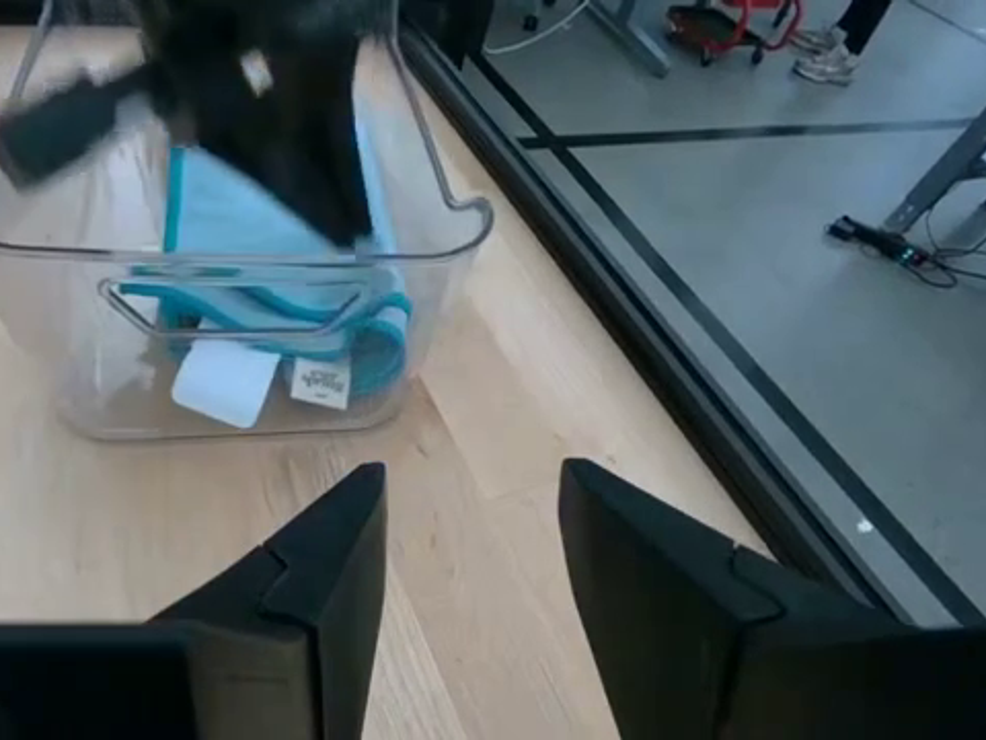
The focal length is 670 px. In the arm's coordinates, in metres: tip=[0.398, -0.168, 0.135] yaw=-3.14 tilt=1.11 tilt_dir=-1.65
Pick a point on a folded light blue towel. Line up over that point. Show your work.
Folded light blue towel: at (243, 227)
Going straight down, the gripper lands at: (366, 726)
Gap right in the image ≈ -0.075 m
Gap up in the image ≈ 0.209 m
Image right, in the arm's axes = (cos(yaw), sin(yaw)) = (cos(-3.14), sin(-3.14)) = (-1.000, -0.002)
Image up, in the arm's axes = (-sin(yaw), cos(yaw)) = (0.002, -1.000)
Move = gap right × image right + gap up × image up = -0.075 × (-1.000, -0.002) + 0.209 × (0.002, -1.000) = (0.075, -0.209) m
Target = tip + move = (0.398, -0.168) + (0.075, -0.209) = (0.473, -0.377) m
Length of the move = √(0.075² + (-0.209)²) = 0.222 m
Lined up before moving (within 0.02 m)? 0.222 ≥ 0.02, so no
